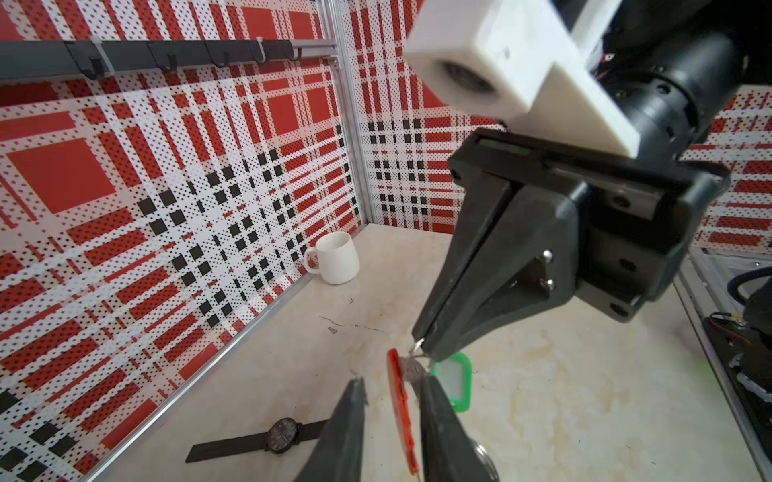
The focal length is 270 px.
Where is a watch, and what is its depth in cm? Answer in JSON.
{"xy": [288, 432], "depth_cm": 37.1}
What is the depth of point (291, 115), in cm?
62.4
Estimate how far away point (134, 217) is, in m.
0.405
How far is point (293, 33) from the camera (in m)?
0.592
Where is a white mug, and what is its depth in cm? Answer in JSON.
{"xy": [336, 252], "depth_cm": 59.0}
